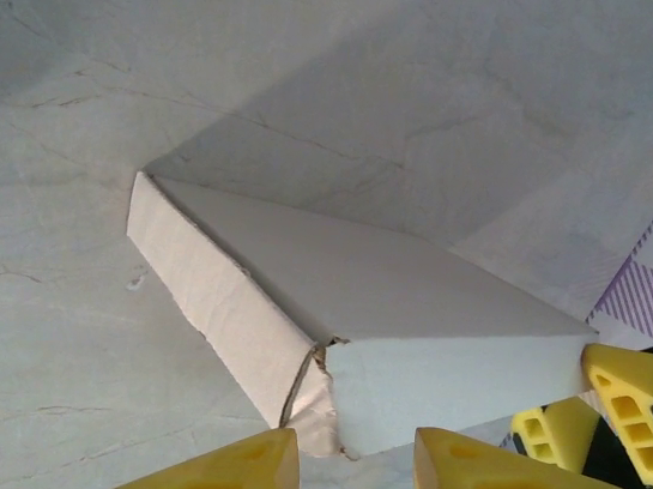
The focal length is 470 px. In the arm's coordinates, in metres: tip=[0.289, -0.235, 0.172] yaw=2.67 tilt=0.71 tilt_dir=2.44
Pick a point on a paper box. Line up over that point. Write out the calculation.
Paper box: pixel (361, 333)
Spot straight below the gripper: (288, 383)
Gap right in the image ≈ 0.021 m
Gap up in the image ≈ 0.003 m
Image right, in the arm's axes = (cos(yaw), sin(yaw)) = (cos(2.67), sin(2.67)) = (-0.891, 0.454)
Image up, in the arm's axes = (-sin(yaw), cos(yaw)) = (-0.454, -0.891)
Move = gap right × image right + gap up × image up = 0.021 × (-0.891, 0.454) + 0.003 × (-0.454, -0.891) = (-0.020, 0.007) m
Goal = tip + move = (0.289, -0.235) + (-0.020, 0.007) = (0.269, -0.228) m
Length of the move = √((-0.020)² + 0.007²) = 0.021 m
Already lined up (within 0.02 m)? 0.021 ≥ 0.02, so no
